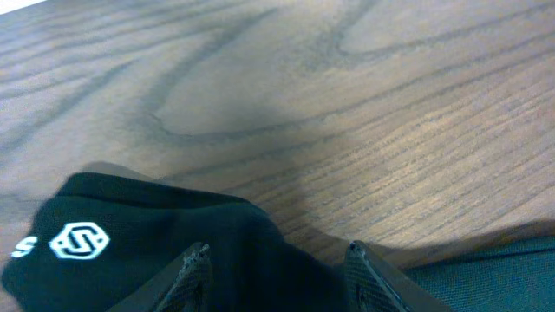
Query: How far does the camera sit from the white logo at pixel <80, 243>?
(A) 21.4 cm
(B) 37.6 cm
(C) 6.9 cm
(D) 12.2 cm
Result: D
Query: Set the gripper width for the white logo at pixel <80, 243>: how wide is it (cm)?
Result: 1.6 cm
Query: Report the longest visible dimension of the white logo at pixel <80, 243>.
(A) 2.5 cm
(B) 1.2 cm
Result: A
